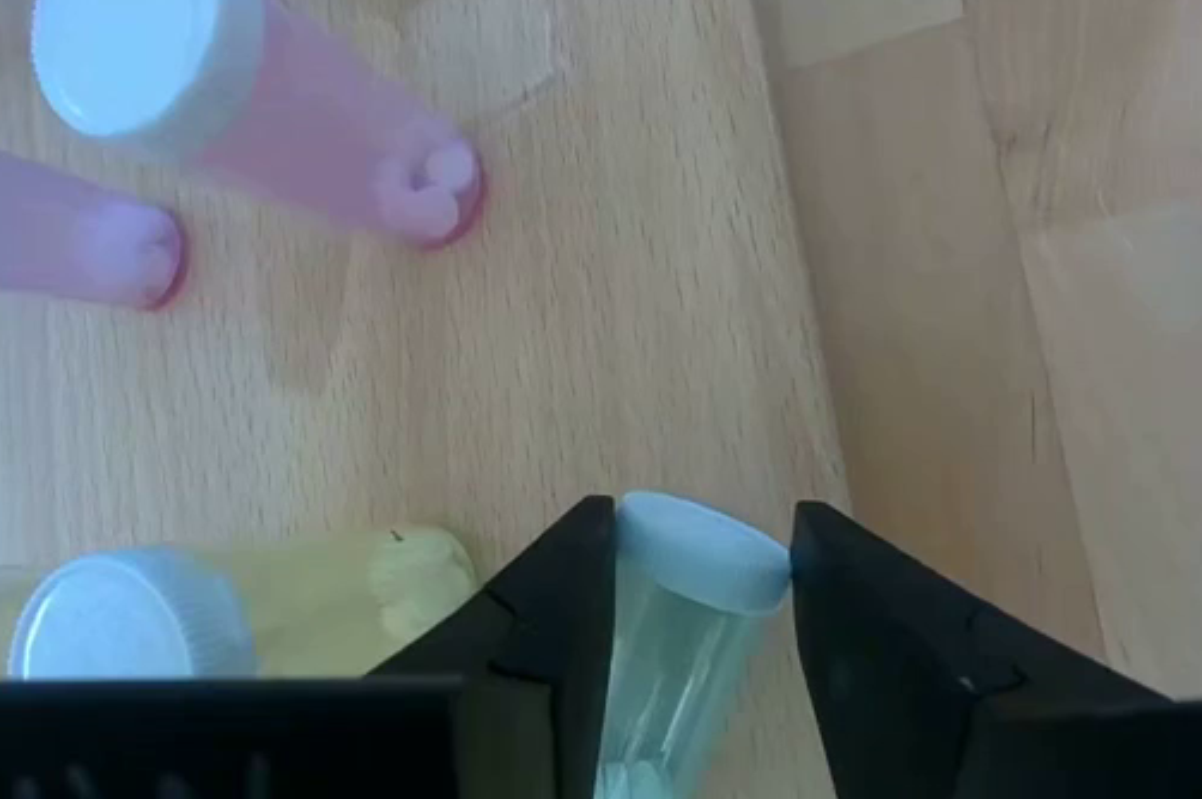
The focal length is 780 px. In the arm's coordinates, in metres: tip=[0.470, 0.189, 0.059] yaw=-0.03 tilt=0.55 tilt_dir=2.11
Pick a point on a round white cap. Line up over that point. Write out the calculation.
Round white cap: pixel (712, 560)
Spot straight below the gripper: (717, 538)
Offset right in the picture ≈ 0.000 m
Offset up in the picture ≈ -0.003 m
Picture right, in the arm's axes = (cos(yaw), sin(yaw)) = (cos(-0.03), sin(-0.03)) = (1.000, -0.030)
Picture up, in the arm's axes = (-sin(yaw), cos(yaw)) = (0.030, 1.000)
Move = offset right * picture right + offset up * picture up = 0.000 * (1.000, -0.030) + (-0.003) * (0.030, 1.000) = (0.000, -0.003) m
New position = tip + move = (0.470, 0.189) + (0.000, -0.003) = (0.470, 0.186) m
Distance to move = sqrt(0.000^2 + (-0.003)^2) = 0.003 m
Lined up to begin with (within 0.02 m)? 0.003 < 0.02, so yes
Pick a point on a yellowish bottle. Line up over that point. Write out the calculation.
Yellowish bottle: pixel (295, 611)
Spot straight below the gripper: (717, 538)
Offset right in the picture ≈ -0.044 m
Offset up in the picture ≈ -0.007 m
Picture right, in the arm's axes = (cos(yaw), sin(yaw)) = (cos(-0.03), sin(-0.03)) = (1.000, -0.030)
Picture up, in the arm's axes = (-sin(yaw), cos(yaw)) = (0.030, 1.000)
Move = offset right * picture right + offset up * picture up = -0.044 * (1.000, -0.030) + (-0.007) * (0.030, 1.000) = (-0.044, -0.006) m
New position = tip + move = (0.470, 0.189) + (-0.044, -0.006) = (0.426, 0.183) m
Distance to move = sqrt((-0.044)^2 + (-0.006)^2) = 0.044 m
Lined up to begin with (within 0.02 m)? 0.044 >= 0.02, so no
